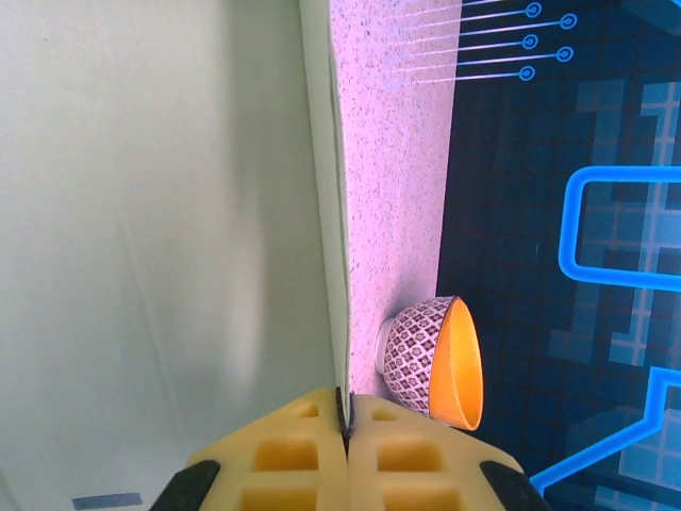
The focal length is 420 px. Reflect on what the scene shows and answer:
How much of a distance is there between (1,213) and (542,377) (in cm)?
54.1

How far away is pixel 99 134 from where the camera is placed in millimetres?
130

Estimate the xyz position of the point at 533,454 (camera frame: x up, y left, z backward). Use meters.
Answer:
(-0.242, -0.239, -0.515)

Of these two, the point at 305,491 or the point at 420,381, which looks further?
the point at 420,381

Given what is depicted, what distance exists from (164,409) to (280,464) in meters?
0.107

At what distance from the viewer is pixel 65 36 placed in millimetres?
119

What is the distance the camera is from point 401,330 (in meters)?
0.352

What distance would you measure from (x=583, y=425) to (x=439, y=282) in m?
0.237

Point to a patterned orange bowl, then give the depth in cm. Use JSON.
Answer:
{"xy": [447, 357], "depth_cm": 32.1}

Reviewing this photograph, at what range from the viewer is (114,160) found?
13.4 cm

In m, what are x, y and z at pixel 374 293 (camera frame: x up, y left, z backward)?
(-0.029, -0.027, -0.360)

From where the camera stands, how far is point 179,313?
157 mm

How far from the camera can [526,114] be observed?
1.642 feet

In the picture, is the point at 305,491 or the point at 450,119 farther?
the point at 450,119

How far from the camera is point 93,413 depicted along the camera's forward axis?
142mm

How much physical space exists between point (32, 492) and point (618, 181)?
55.1 centimetres

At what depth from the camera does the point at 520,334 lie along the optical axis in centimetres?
51.5

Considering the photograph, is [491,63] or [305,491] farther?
[491,63]
